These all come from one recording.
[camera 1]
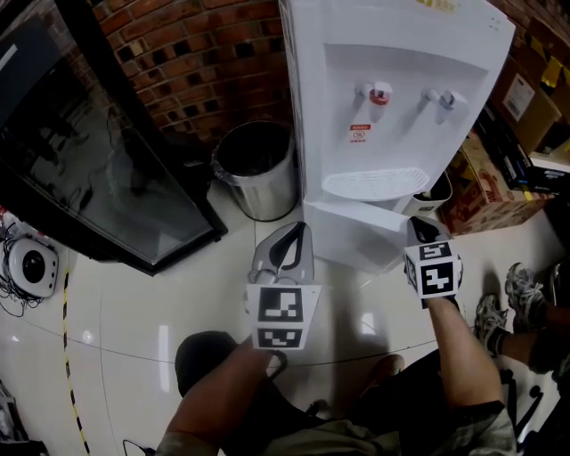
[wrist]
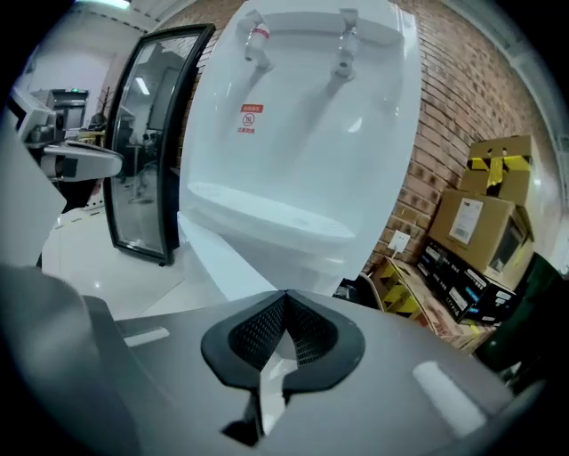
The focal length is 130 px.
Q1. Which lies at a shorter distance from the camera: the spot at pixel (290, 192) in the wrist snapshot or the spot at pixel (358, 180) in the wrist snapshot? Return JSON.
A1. {"estimate": "spot at pixel (358, 180) in the wrist snapshot"}

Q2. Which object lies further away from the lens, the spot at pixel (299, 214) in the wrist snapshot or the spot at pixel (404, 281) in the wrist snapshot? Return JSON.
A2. {"estimate": "spot at pixel (404, 281) in the wrist snapshot"}

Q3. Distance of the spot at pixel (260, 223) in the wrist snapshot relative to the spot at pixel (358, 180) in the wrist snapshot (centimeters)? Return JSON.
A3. {"estimate_cm": 11.9}

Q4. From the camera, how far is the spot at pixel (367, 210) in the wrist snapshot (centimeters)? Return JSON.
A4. {"estimate_cm": 13.4}

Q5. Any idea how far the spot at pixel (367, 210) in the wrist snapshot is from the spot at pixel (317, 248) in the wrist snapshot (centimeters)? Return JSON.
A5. {"estimate_cm": 6.9}

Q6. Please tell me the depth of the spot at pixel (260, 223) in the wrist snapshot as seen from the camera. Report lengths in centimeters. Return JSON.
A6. {"estimate_cm": 13.5}

